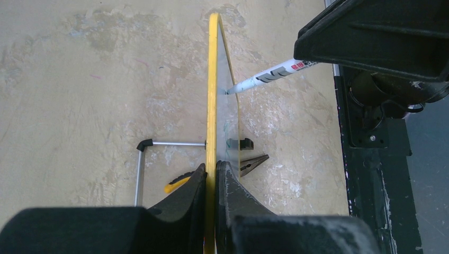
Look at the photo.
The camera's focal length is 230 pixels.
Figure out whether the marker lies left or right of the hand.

right

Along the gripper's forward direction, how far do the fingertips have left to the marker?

2.3 inches

